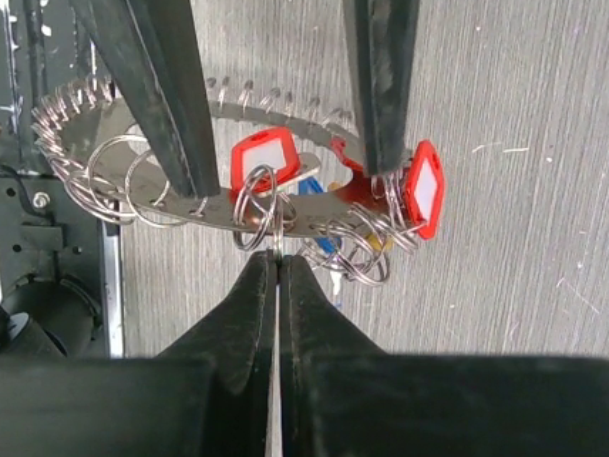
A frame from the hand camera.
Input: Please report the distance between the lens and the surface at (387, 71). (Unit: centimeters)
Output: 8.3 centimeters
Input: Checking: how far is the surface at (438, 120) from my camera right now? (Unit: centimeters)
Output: 36.7 centimeters
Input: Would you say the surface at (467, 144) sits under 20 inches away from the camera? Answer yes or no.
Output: yes
